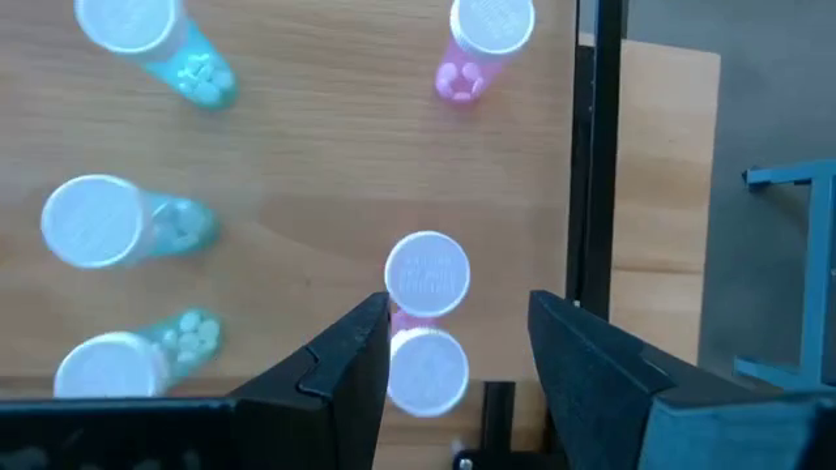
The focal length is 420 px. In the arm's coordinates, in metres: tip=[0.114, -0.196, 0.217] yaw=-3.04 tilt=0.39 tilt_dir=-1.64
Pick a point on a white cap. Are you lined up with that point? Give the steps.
White cap: pixel (427, 265)
Where the gripper would land: (455, 296)
Offset right in the picture ≈ -0.009 m
Offset up in the picture ≈ 0.010 m
Picture right, in the arm's axes = (cos(yaw), sin(yaw)) = (cos(-3.04), sin(-3.04)) = (-0.995, -0.101)
Picture up, in the arm's axes = (-sin(yaw), cos(yaw)) = (0.101, -0.995)
Move = offset right × picture right + offset up × picture up = -0.009 × (-0.995, -0.101) + 0.010 × (0.101, -0.995) = (0.010, -0.009) m
Target = tip + move = (0.114, -0.196) + (0.010, -0.009) = (0.124, -0.205) m
Length of the move = √(0.010² + (-0.009)²) = 0.013 m
Lined up (within 0.02 m)? 0.013 < 0.02, so yes
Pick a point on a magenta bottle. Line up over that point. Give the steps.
Magenta bottle: pixel (491, 24)
Where the gripper would land: (455, 296)
Offset right in the picture ≈ 0.011 m
Offset up in the picture ≈ 0.086 m
Picture right, in the arm's axes = (cos(yaw), sin(yaw)) = (cos(-3.04), sin(-3.04)) = (-0.995, -0.101)
Picture up, in the arm's axes = (-sin(yaw), cos(yaw)) = (0.101, -0.995)
Move = offset right × picture right + offset up × picture up = 0.011 × (-0.995, -0.101) + 0.086 × (0.101, -0.995) = (-0.002, -0.087) m
Target = tip + move = (0.114, -0.196) + (-0.002, -0.087) = (0.112, -0.283) m
Length of the move = √((-0.002)² + (-0.087)²) = 0.087 m
Lined up already (within 0.02 m)? 0.087 ≥ 0.02, so no
